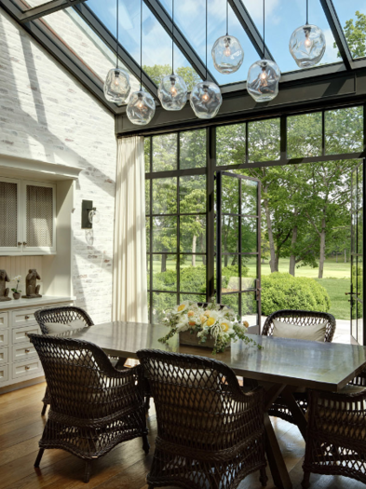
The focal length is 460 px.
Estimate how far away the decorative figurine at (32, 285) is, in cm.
493.0
